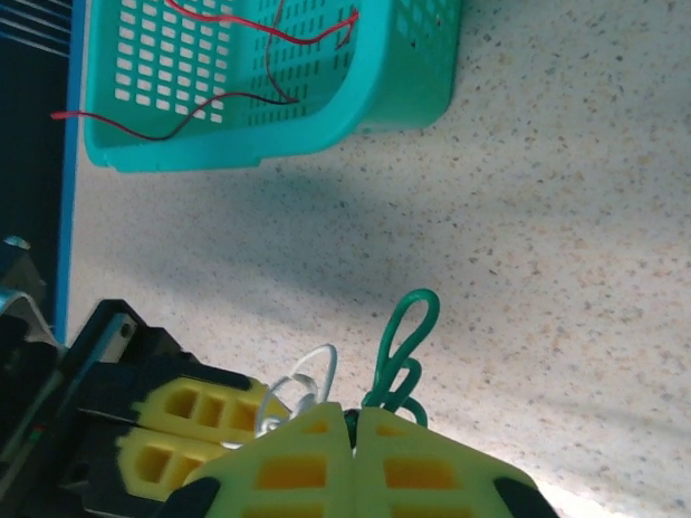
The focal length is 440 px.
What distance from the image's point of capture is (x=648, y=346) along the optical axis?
0.17 metres

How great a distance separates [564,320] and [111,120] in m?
0.31

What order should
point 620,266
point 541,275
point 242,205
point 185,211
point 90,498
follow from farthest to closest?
point 185,211 > point 242,205 > point 541,275 > point 620,266 > point 90,498

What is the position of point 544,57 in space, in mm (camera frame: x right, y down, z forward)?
(93, -94, 203)

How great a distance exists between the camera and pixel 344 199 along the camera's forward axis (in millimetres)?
283

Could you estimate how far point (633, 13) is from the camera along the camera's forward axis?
0.18 meters

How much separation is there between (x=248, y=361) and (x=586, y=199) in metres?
0.26

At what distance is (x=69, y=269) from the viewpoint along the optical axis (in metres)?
0.63

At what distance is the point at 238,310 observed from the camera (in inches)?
13.98

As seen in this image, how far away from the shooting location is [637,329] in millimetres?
175

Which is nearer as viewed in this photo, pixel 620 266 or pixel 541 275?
pixel 620 266

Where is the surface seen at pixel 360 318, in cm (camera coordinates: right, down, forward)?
(0.9, 3.7, 27.1)

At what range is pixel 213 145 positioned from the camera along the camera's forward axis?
0.20 m

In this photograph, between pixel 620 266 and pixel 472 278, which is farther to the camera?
pixel 472 278

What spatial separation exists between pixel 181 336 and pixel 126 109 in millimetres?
207

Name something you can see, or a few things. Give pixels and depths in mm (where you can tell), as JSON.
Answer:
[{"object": "green cable", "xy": [409, 331]}, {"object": "teal basket", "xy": [403, 95], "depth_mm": 187}, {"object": "dark cable", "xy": [253, 96]}, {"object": "red cable", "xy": [270, 30]}]

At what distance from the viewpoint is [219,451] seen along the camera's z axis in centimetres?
14.2

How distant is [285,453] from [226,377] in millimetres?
94
